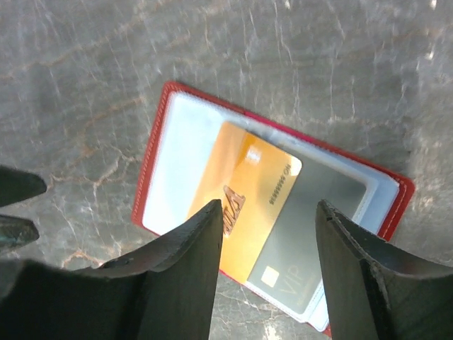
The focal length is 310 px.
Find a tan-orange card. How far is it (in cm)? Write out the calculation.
Location: (252, 171)
Opposite edges: (199, 185), (274, 222)
Size in pixels = sqrt((274 - 199)^2 + (222 - 185)^2) = 84 px
Physical size ≈ 5.2 cm
Distance = focal length * physical size / size in pixels = 310 * 5.2 / 84 = 19.2 cm
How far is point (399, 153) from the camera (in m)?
0.157
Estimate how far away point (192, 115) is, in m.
0.184
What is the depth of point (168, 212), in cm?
20.1
